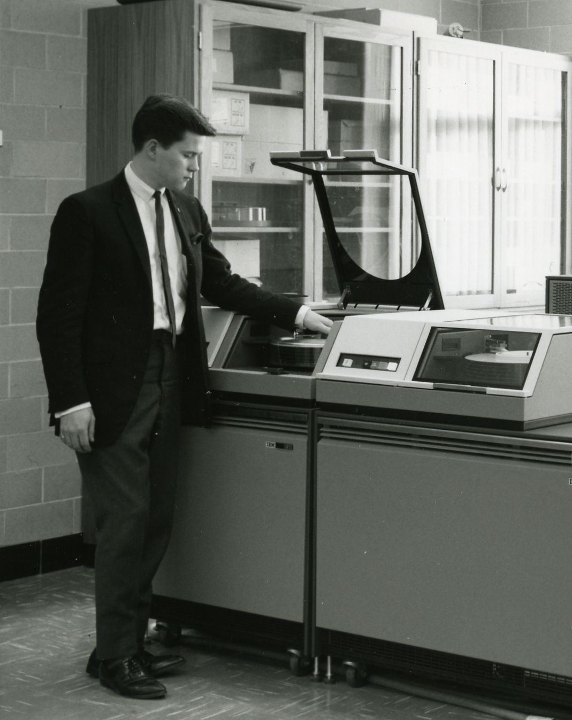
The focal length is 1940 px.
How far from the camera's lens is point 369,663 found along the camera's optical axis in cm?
542

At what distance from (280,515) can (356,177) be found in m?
3.20

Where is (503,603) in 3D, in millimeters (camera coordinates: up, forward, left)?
(-615, 4891, -548)

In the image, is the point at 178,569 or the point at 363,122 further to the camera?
the point at 363,122

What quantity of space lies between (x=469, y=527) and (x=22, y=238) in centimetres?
274

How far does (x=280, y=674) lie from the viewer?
5.62 meters

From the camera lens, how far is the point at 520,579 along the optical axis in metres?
4.84

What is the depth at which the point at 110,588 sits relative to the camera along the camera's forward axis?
17.5 ft

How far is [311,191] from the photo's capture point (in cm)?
780

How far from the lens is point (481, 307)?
9.26m

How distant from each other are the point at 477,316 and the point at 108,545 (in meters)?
1.21

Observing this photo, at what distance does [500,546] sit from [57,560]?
299 cm

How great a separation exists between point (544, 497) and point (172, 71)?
2.75m

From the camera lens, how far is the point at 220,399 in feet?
19.0

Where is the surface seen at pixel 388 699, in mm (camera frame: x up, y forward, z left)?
(-928, 5295, -279)

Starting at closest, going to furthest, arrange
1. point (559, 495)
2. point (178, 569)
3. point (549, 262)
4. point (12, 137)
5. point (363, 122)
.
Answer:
point (559, 495) < point (178, 569) < point (12, 137) < point (363, 122) < point (549, 262)

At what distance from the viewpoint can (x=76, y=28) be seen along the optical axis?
7.27 m

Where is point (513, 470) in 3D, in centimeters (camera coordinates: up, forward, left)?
(-27, 483, -57)

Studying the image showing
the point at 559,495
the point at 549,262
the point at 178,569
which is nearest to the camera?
the point at 559,495

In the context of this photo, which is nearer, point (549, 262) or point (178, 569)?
point (178, 569)

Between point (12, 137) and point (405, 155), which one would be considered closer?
point (12, 137)

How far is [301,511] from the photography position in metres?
5.45

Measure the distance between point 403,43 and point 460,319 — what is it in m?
3.25
